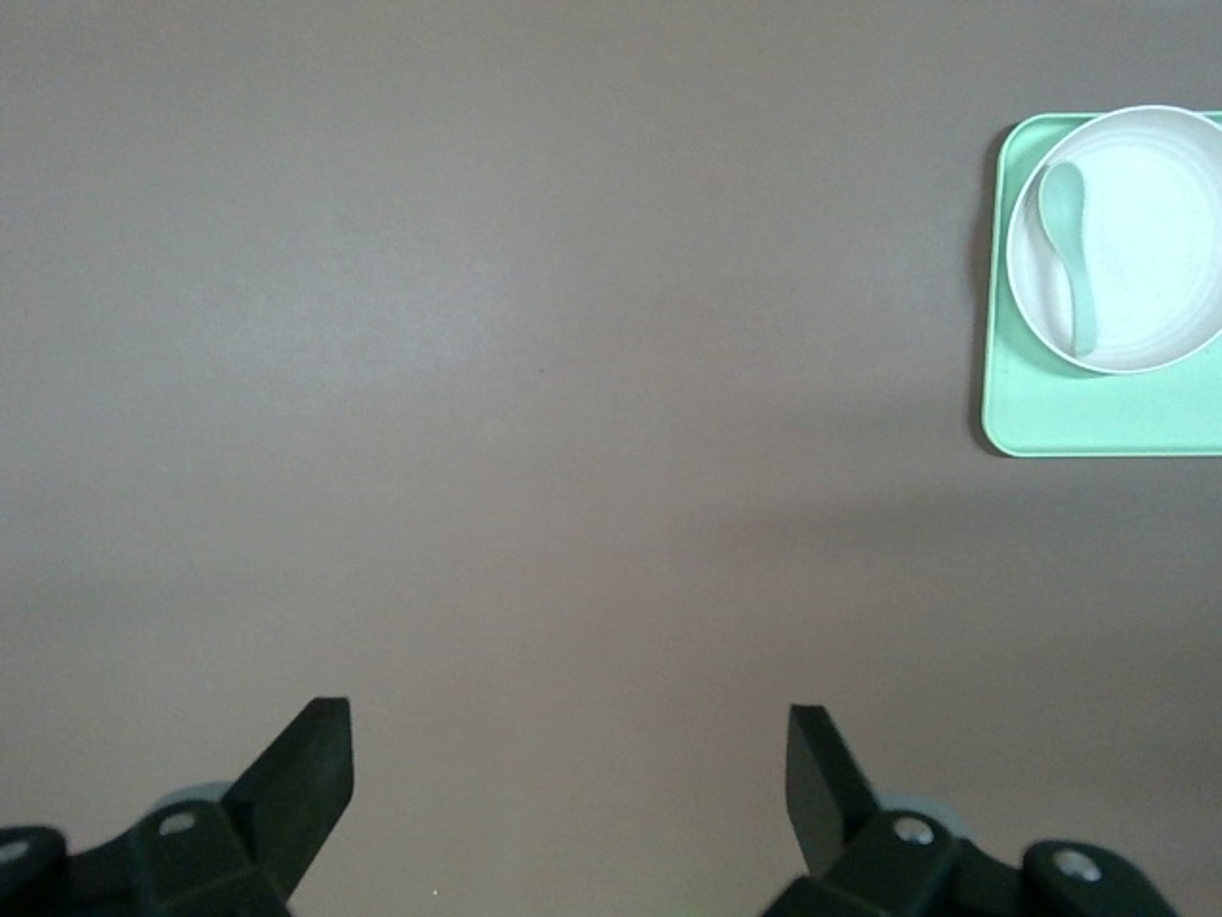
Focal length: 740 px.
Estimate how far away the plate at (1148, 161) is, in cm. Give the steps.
True span: about 19.8 cm
Opposite edges: (1114, 111), (1114, 371)
Span in pixels = 371 - 111 = 260 px
Distance = focal length * true span / span in pixels = 740 * 19.8 / 260 = 56.4 cm
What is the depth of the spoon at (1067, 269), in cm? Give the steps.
True span: about 14.9 cm
Opposite edges: (1058, 163), (1075, 353)
Span in pixels = sqrt((1075 - 1058)^2 + (353 - 163)^2) = 191 px
Distance = focal length * true span / span in pixels = 740 * 14.9 / 191 = 57.7 cm
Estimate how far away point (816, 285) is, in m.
0.591
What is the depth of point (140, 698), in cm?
64.0
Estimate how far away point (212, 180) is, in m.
0.581
